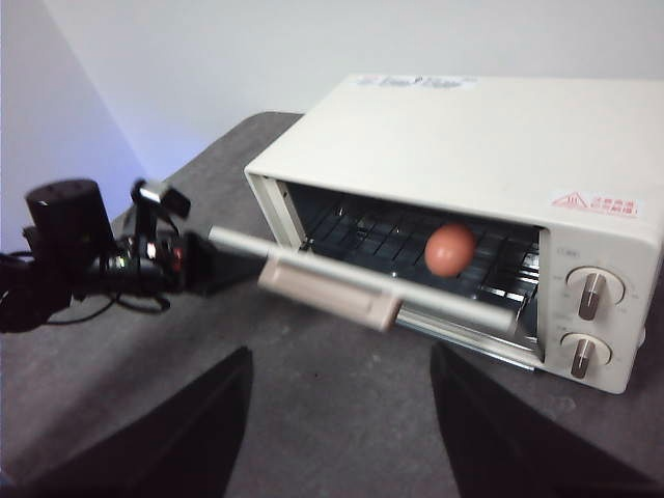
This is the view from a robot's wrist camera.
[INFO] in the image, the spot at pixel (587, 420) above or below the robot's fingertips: below
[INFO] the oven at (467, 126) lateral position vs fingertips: right by 114 millimeters
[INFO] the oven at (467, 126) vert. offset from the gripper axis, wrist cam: up by 21 millimeters
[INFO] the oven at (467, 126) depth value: 423 millimeters
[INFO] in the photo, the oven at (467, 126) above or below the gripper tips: above
